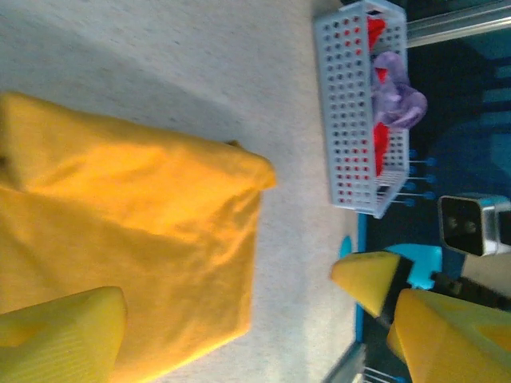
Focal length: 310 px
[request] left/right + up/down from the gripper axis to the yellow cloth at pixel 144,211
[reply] 79 millimeters to the left, 35 millimeters down
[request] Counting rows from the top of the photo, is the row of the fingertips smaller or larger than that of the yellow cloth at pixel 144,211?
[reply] larger
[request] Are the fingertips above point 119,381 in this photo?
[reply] yes
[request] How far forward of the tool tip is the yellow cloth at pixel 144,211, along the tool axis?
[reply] around 113 millimeters
